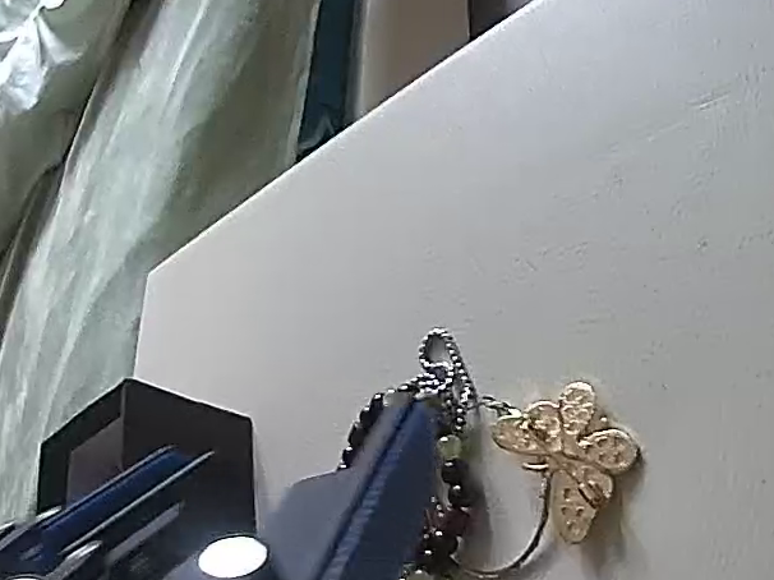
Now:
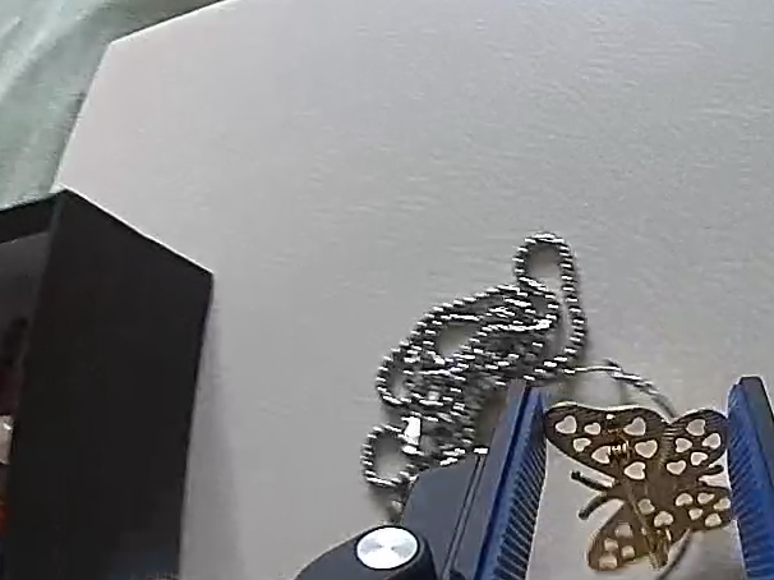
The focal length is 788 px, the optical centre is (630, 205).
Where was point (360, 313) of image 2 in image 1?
[342, 417]
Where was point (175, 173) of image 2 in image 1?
[213, 358]
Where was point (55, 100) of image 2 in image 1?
[118, 329]
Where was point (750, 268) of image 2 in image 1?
[558, 310]
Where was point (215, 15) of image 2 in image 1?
[216, 234]
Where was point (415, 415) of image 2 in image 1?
hidden
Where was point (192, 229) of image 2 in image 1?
[230, 388]
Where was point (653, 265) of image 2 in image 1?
[502, 327]
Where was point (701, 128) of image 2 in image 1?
[518, 221]
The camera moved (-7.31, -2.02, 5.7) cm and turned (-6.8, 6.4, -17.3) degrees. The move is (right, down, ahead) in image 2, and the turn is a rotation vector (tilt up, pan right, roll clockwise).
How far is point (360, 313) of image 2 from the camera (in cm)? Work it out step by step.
In image 1: (342, 417)
Lens distortion: too large to triangulate
Estimated depth ~ 18.9 cm
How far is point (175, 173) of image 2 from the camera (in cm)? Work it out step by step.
In image 1: (213, 358)
Lens distortion: too large to triangulate
Estimated depth ~ 24.1 cm
